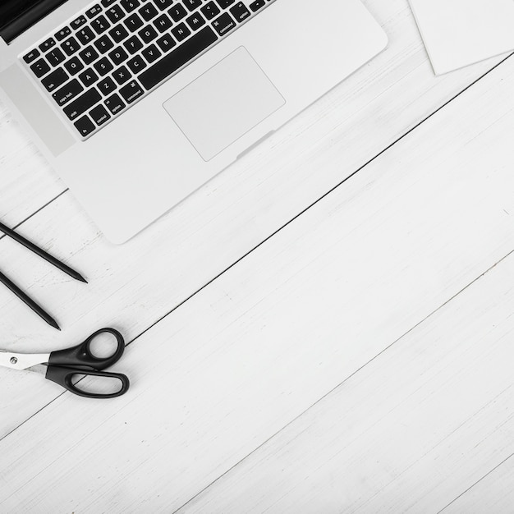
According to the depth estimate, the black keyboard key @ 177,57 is 0.855 meters from the camera.
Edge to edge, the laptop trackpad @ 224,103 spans 0.105 meters.
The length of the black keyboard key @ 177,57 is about 0.093 meters.
